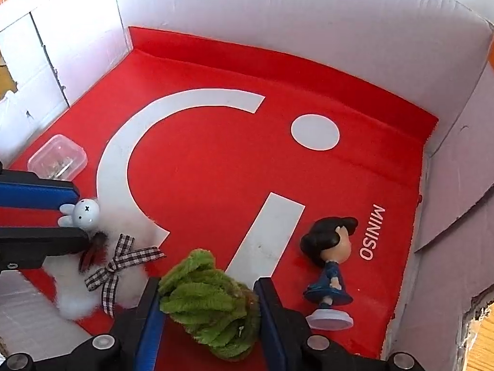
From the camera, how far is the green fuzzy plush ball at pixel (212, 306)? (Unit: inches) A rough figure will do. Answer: 4
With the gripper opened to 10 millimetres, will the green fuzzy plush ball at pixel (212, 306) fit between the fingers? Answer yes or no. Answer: No.
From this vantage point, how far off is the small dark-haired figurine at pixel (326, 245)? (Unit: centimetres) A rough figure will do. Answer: 12
